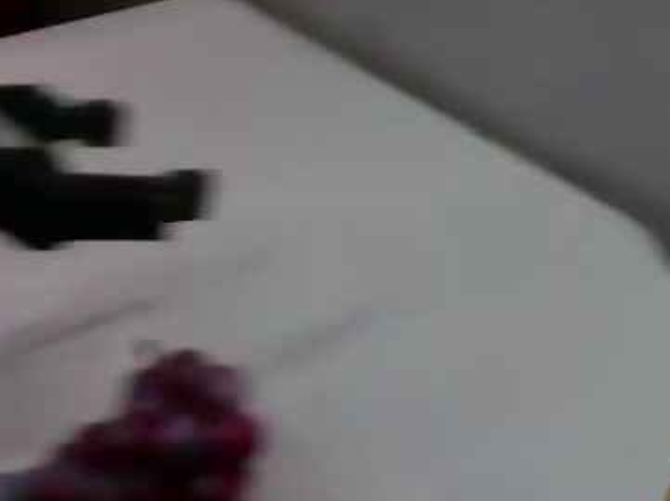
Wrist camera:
<question>Please compare the point at (80, 494) and the point at (251, 143) and say which is nearer to the camera.</question>
<answer>The point at (80, 494) and the point at (251, 143) differ in depth, and the closer of them is the point at (80, 494).</answer>
<question>the point at (424, 338) vs the point at (177, 119), which is further away</question>
<answer>From the camera's viewpoint, the farther of the point at (424, 338) and the point at (177, 119) is the point at (177, 119).</answer>
<question>Depth reading at the point at (104, 2) (meters)?</question>
<answer>From where the picture was taken, the point at (104, 2) is about 1.136 meters away.</answer>
<question>Range to the point at (284, 412) (meters)?</question>
<answer>The point at (284, 412) sits 0.490 meters from the camera.</answer>
<question>So how far away from us is the point at (169, 461) in this picture (meters)?</question>
<answer>Looking through the camera, the point at (169, 461) is about 0.364 meters away.</answer>
<question>Between the point at (424, 338) and the point at (104, 2), how far is it (meters)?</question>
<answer>Going straight from the point at (104, 2) to the point at (424, 338) covers 0.716 meters.</answer>
